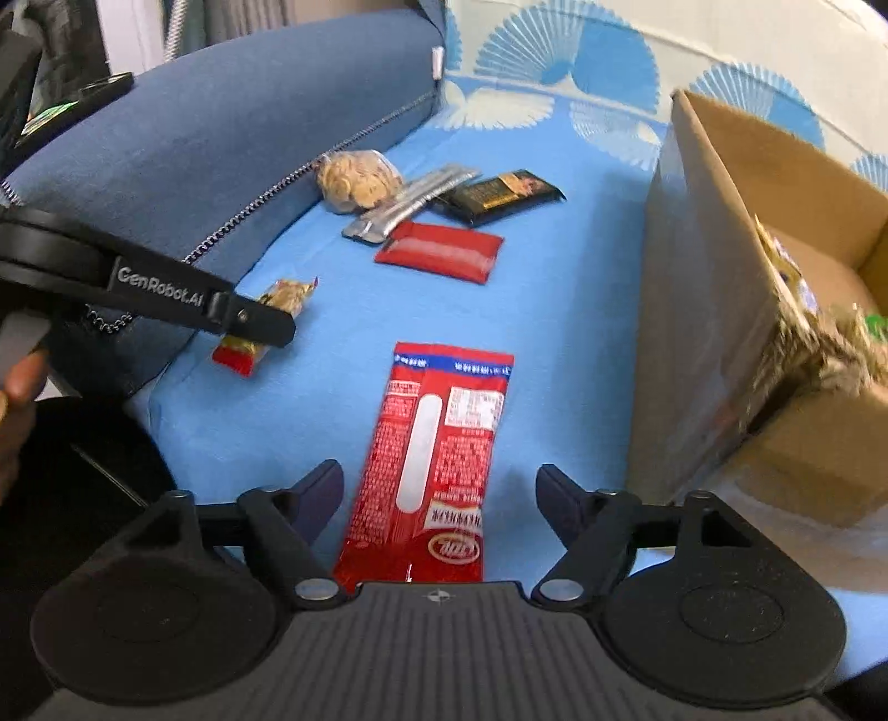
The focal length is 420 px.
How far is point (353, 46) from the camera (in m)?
0.331
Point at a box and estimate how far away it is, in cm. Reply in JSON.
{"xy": [732, 369], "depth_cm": 9.6}
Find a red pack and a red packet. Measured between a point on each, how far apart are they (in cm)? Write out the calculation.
Red pack: at (414, 527), depth ≈ 16.9 cm
Red packet: at (460, 254), depth ≈ 28.2 cm
Gap in the image plane ≈ 15.1 cm
Depth gap = 28.2 − 16.9 = 11.3 cm
Distance = √(gap in the image plane² + depth gap²) = √(15.1² + 11.3²) = 18.9 cm
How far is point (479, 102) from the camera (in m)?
0.525
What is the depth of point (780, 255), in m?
0.223
